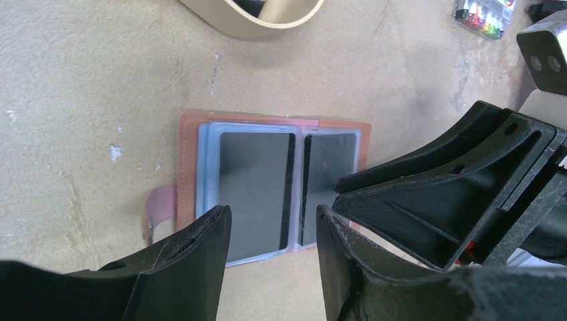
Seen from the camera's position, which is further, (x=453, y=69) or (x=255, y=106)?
(x=453, y=69)

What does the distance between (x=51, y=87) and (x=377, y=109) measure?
0.743ft

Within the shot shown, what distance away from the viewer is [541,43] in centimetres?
16.1

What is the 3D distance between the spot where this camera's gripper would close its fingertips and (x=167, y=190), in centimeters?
6.7

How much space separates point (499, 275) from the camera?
1.28 inches

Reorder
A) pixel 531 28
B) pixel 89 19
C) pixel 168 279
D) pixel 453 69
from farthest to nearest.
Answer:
pixel 453 69
pixel 531 28
pixel 89 19
pixel 168 279

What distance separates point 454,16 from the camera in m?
0.293

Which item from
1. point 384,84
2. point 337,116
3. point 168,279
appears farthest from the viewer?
point 384,84

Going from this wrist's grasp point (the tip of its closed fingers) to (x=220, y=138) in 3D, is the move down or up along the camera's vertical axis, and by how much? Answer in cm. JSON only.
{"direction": "up", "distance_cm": 4.0}

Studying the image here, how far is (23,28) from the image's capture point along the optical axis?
124mm

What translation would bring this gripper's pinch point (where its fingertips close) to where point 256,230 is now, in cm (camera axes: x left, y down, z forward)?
(1.5, 2.3, 5.5)

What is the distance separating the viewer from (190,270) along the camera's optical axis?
0.276 feet

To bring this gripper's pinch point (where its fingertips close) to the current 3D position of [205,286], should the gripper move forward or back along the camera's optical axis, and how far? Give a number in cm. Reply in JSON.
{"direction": "back", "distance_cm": 4.8}

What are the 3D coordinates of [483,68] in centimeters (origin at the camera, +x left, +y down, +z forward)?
(-23.8, -11.5, 34.6)

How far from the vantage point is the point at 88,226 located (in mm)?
150

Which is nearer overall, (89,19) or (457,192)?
(89,19)

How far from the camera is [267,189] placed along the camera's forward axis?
203mm

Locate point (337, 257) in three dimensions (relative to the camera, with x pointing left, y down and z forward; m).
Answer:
(-0.016, 0.029, 0.089)

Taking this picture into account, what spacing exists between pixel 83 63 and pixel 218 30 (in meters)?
0.072

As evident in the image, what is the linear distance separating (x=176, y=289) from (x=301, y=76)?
16.7 centimetres

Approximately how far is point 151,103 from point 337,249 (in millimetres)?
126

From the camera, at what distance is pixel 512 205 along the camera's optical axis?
161mm

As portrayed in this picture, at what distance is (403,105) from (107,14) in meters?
0.242

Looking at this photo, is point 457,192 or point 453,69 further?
point 453,69

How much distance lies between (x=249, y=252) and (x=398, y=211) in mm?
106

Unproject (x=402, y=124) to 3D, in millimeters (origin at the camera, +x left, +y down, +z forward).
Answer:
(-112, -38, 279)

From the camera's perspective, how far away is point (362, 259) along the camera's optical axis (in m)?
0.078
